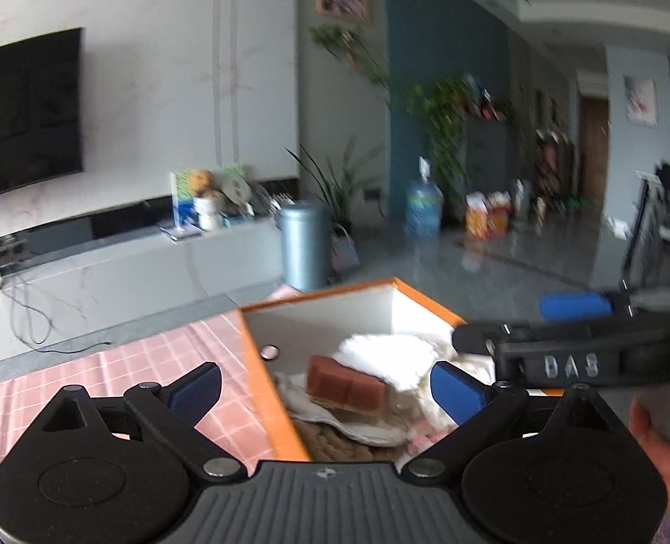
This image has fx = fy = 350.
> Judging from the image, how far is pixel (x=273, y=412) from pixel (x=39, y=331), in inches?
56.5 inches
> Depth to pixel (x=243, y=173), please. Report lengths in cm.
173.4 centimeters
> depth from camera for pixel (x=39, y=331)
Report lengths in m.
1.052 meters
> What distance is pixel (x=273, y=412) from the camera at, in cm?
24.9 centimeters
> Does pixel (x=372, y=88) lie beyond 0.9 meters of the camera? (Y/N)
Y
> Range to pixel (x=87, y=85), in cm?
111.1 centimeters
